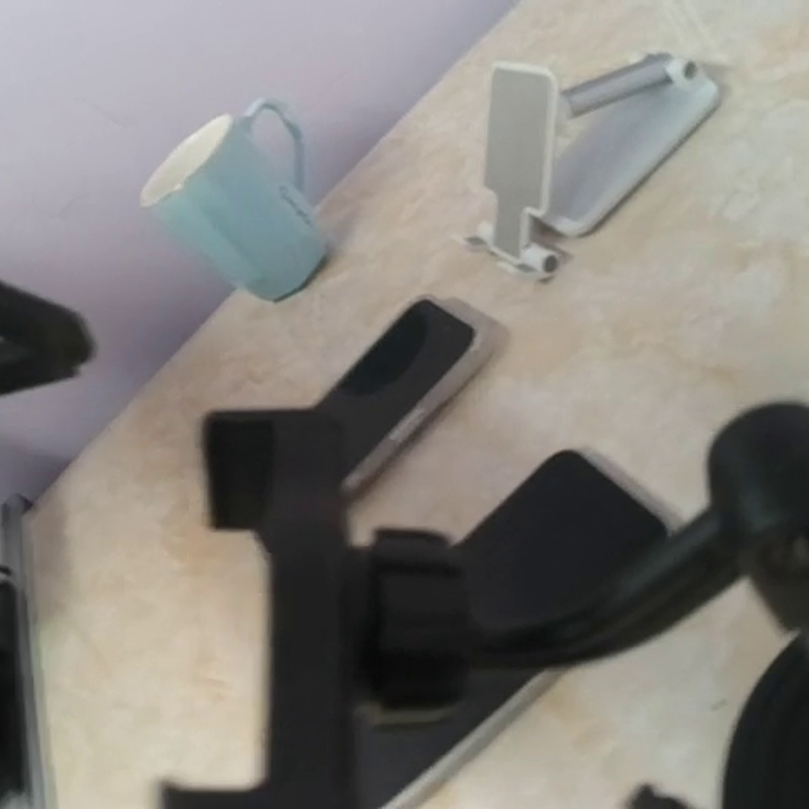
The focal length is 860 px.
Once the photo is flipped top to bottom, which side of the frame holds the pale blue cup, left or right?

left

If you had to point to where the pale blue cup is, would you point left or right of centre?

left

